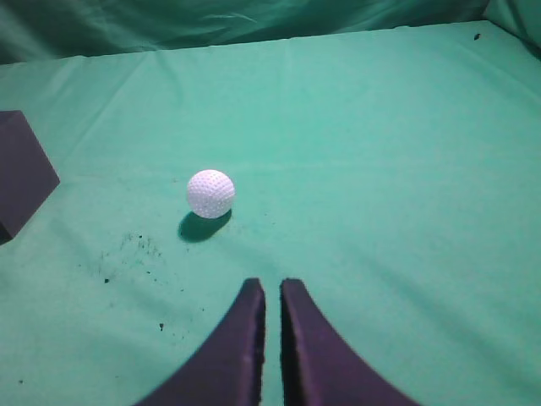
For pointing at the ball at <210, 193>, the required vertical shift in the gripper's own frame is down.
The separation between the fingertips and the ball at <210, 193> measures 216 mm.
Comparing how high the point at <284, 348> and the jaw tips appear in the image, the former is lower.
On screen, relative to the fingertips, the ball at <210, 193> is higher.
